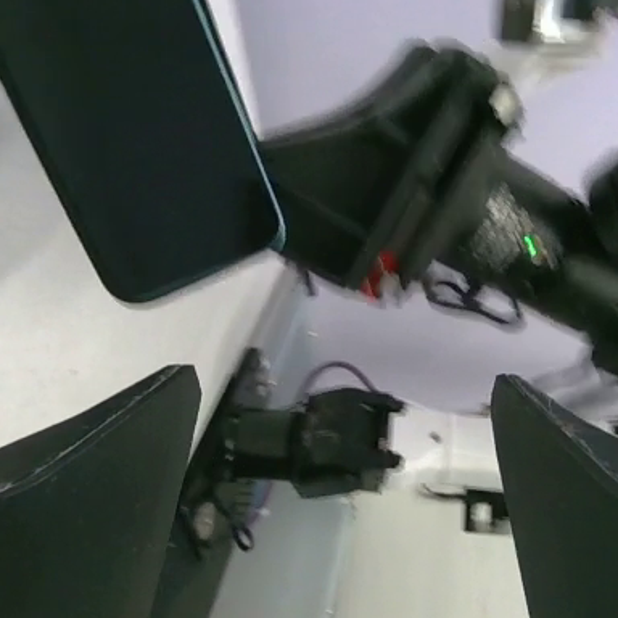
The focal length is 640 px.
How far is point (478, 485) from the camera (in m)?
0.505
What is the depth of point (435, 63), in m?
0.225
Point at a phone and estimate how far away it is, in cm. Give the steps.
Position in the image: (86, 5)
Edges: (20, 118), (217, 35)
Apparent size = sqrt((217 - 20)^2 + (118 - 35)^2) = 214 px
Real size: about 7.4 cm
Depth = focal length * real size / apparent size = 640 * 7.4 / 214 = 22.1 cm
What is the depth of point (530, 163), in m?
0.688
